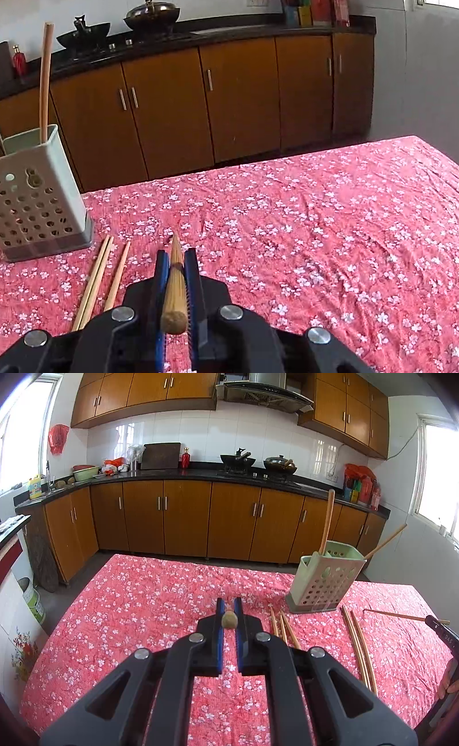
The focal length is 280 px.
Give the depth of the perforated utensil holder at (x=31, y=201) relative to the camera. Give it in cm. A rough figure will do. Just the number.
25
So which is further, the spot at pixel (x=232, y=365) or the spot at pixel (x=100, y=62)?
spot at pixel (x=100, y=62)
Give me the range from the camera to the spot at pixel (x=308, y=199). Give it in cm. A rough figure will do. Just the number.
37
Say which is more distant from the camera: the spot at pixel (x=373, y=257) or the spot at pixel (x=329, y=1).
spot at pixel (x=329, y=1)
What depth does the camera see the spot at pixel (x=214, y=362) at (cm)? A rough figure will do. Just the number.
7
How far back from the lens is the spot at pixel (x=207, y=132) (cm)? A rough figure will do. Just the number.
150
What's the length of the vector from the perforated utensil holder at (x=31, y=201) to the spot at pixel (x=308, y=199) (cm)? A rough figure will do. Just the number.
34
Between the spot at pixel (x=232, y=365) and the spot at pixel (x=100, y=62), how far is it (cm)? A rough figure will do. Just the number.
137
